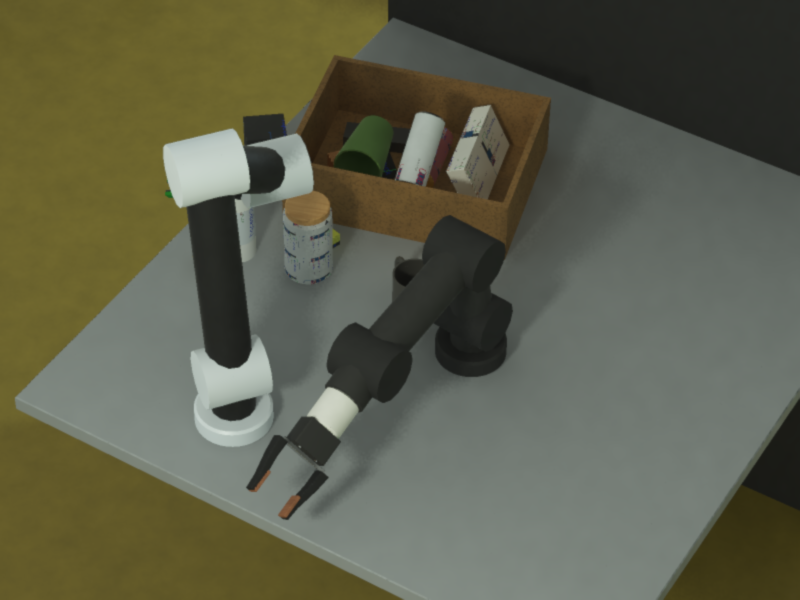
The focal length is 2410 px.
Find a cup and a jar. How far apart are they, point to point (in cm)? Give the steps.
Cup: pixel (366, 147), depth ≈ 414.2 cm
Jar: pixel (308, 238), depth ≈ 398.9 cm
Gap in the image plane ≈ 18.6 cm
Depth gap = 414.2 − 398.9 = 15.3 cm
Distance = √(gap in the image plane² + depth gap²) = √(18.6² + 15.3²) = 24.1 cm
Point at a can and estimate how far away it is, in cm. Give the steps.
Location: (420, 149)
Opposite edges: (410, 183), (432, 113)
Size in pixels = √((432 − 410)² + (183 − 113)²) = 73 px
Physical size ≈ 13.0 cm
Depth = focal length × physical size / size in pixels = 2410 × 13.0 / 73 = 429.2 cm
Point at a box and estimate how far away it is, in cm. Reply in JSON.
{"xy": [478, 154], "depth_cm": 419.0}
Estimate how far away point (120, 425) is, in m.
3.840
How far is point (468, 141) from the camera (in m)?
4.194
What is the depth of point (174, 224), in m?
5.406
